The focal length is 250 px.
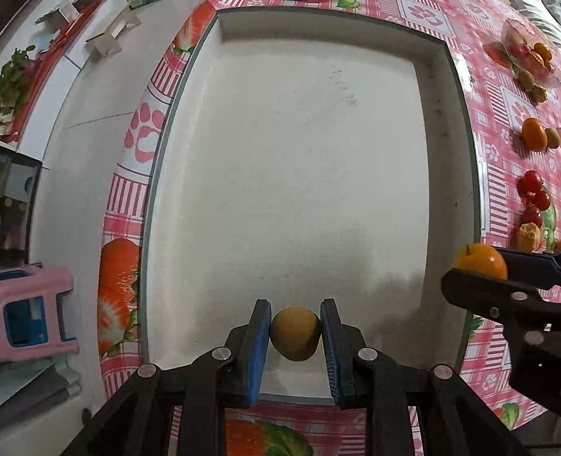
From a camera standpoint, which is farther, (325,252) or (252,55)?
(252,55)

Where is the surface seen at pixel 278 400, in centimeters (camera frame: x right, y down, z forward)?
(-0.3, 10.1, 12.1)

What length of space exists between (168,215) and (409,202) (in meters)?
0.17

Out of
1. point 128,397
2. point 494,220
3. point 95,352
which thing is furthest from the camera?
point 494,220

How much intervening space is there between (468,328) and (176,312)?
0.20 m

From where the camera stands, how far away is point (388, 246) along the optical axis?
0.16 m

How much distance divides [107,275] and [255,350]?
0.12 m

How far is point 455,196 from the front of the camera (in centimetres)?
15.0

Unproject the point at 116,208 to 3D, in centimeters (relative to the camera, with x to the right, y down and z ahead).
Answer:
(-11.4, -1.5, 14.5)

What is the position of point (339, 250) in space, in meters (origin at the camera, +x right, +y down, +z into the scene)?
(0.038, 0.015, 0.158)

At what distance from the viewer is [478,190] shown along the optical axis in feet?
0.41

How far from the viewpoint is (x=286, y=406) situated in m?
0.15

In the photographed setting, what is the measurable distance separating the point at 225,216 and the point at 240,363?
109mm

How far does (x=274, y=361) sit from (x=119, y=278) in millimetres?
124

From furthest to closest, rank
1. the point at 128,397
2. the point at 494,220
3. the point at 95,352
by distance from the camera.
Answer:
the point at 494,220 > the point at 95,352 > the point at 128,397

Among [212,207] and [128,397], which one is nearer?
[128,397]

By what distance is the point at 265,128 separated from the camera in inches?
6.73

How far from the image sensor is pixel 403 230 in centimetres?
15.7

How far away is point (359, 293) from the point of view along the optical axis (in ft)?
0.51

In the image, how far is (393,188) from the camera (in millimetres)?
160

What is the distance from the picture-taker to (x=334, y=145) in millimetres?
166

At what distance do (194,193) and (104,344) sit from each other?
13.0 cm

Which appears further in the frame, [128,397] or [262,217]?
[262,217]
